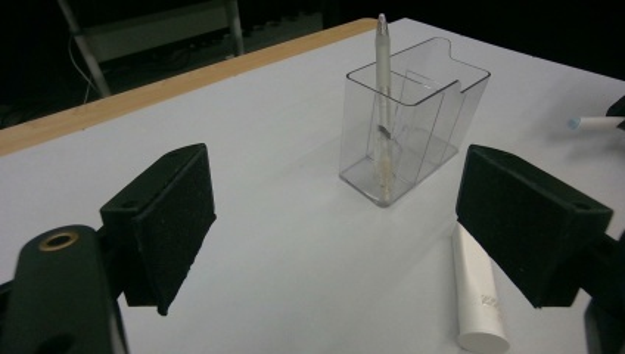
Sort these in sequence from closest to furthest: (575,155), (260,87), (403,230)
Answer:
(403,230) < (575,155) < (260,87)

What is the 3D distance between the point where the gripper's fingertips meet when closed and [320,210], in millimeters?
169

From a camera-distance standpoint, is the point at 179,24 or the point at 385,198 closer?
the point at 385,198

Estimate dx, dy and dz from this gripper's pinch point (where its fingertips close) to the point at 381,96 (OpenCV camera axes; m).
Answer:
(0.037, -0.058, 0.110)

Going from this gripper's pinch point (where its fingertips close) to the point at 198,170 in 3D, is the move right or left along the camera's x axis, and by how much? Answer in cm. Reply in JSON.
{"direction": "left", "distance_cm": 4.2}

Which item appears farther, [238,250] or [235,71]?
[235,71]

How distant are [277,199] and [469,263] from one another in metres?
0.159

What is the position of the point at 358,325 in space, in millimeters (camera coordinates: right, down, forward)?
(30, 96, 207)

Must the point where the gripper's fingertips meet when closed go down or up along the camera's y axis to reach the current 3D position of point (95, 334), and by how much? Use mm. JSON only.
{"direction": "down", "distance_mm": 20}

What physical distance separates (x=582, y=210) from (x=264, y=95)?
1.297 feet

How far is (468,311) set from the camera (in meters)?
0.192

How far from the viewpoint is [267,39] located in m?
2.345

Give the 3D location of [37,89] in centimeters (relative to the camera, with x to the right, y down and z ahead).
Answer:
(-132.9, -42.4, 153.3)

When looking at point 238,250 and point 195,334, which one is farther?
point 238,250

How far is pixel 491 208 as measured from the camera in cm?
9.0

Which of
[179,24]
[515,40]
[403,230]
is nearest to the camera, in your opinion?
[403,230]

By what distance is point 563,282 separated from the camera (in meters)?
0.074

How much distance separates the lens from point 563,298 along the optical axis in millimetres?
76

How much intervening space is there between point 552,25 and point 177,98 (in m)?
0.796

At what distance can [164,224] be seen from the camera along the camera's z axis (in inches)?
2.89

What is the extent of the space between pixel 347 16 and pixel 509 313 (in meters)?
1.451

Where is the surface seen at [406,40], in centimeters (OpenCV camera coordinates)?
(16.5, -24.1, 56.3)

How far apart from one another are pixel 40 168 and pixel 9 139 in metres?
0.118

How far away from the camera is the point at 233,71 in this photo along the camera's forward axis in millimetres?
516

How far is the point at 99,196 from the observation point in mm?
290

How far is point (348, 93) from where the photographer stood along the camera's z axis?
24.5 centimetres

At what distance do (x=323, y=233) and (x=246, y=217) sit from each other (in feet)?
0.220
